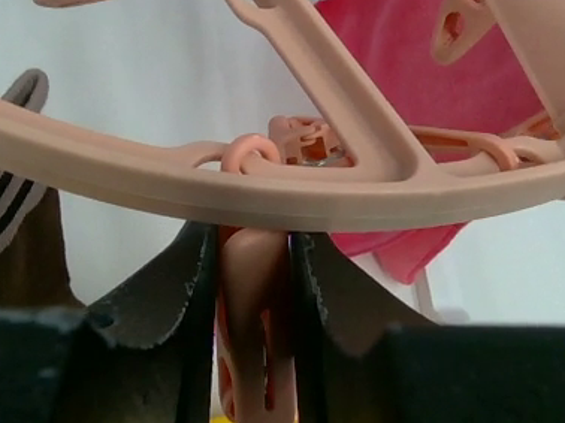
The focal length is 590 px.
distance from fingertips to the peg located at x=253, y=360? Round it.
Roughly 4 centimeters.
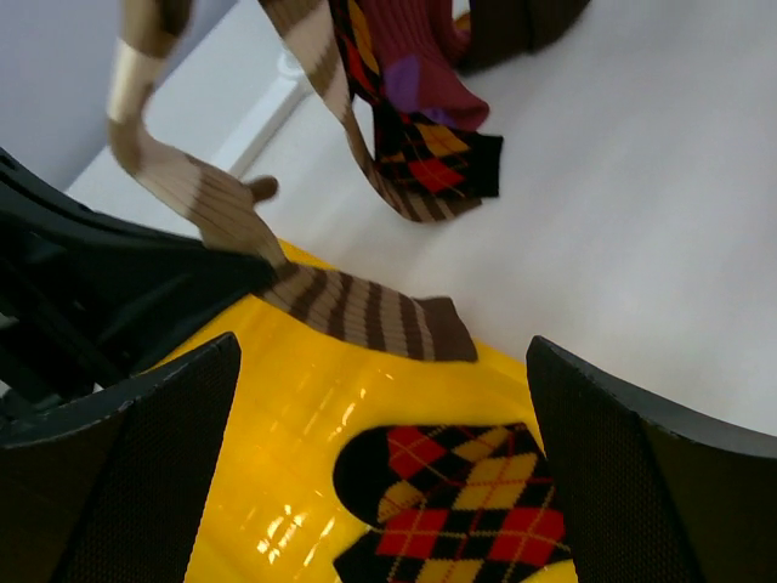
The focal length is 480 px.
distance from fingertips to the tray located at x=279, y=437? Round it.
Roughly 26 centimeters.
